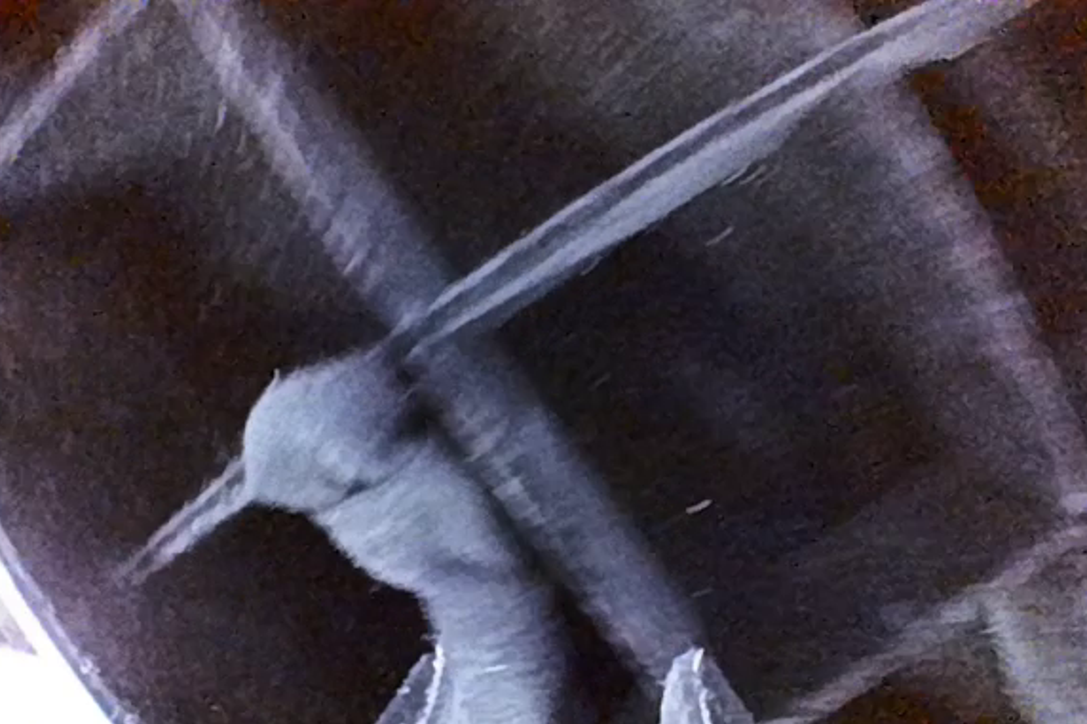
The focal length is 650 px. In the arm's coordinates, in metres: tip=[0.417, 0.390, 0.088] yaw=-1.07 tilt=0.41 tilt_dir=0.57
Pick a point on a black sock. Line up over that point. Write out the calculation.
Black sock: pixel (381, 483)
Where the gripper would land: (575, 597)
Error right in the image ~ -0.030 m
Error up in the image ~ 0.022 m
Image right, in the arm's axes = (cos(yaw), sin(yaw)) = (cos(-1.07), sin(-1.07)) = (0.480, -0.877)
Image up, in the arm's axes = (-sin(yaw), cos(yaw)) = (0.877, 0.480)
Move = error right * image right + error up * image up = -0.030 * (0.480, -0.877) + 0.022 * (0.877, 0.480) = (0.005, 0.037) m
Target = tip + move = (0.417, 0.390) + (0.005, 0.037) = (0.422, 0.427) m
Distance to move = sqrt(0.005**2 + 0.037**2) = 0.037 m
Lined up to begin with (within 0.02 m)? 0.037 >= 0.02, so no
